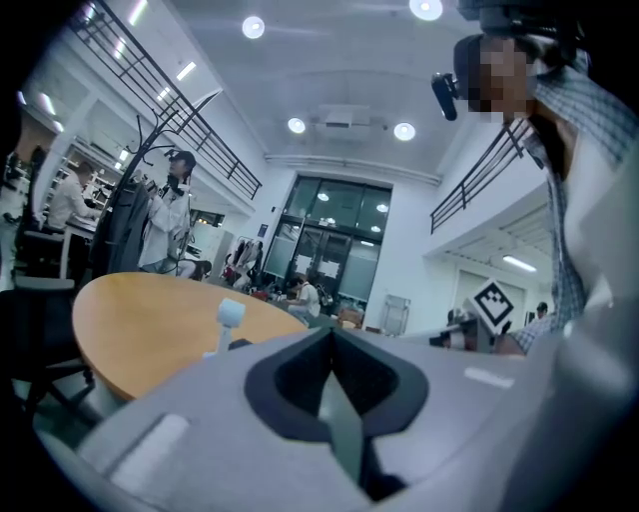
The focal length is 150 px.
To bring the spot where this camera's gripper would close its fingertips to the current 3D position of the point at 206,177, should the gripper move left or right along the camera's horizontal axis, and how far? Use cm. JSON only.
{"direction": "left", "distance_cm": 285.8}

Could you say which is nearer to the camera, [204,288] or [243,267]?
[204,288]

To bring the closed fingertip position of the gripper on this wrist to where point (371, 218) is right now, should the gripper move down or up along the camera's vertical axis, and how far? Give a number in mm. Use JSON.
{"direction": "up", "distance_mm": 1113}

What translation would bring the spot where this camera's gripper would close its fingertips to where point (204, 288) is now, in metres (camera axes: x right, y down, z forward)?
(-0.751, 0.156, 0.657)

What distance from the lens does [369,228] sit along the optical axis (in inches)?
165.81

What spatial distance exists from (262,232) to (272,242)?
1.435 feet

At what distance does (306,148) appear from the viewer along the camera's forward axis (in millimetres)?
4391

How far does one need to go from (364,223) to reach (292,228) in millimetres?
2218

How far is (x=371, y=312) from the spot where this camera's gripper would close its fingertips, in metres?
3.841

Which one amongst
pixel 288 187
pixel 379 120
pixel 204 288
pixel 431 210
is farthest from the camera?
pixel 288 187

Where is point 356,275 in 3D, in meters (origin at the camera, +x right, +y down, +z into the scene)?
(0.868, 0.578, 4.040)

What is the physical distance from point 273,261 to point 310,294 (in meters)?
2.618

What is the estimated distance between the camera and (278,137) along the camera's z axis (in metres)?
4.086

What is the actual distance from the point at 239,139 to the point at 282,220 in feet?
9.318

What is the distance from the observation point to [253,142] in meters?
3.924

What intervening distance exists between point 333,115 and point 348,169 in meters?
1.709

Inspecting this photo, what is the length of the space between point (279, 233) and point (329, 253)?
1.763 m

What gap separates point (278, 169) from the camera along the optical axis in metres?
4.842

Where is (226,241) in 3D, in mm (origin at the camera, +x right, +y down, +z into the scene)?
(-3141, -410, 4262)

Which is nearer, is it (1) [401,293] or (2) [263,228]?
(1) [401,293]

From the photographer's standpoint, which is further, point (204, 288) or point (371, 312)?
point (371, 312)

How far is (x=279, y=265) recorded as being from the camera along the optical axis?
4.396m

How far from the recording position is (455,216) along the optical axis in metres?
2.416

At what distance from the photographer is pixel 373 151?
386.5 centimetres

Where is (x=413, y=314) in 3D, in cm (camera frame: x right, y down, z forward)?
(220.3, 149.7, 328.7)

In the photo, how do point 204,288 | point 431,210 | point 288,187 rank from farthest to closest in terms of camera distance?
point 288,187 > point 431,210 > point 204,288

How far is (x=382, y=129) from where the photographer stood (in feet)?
10.184
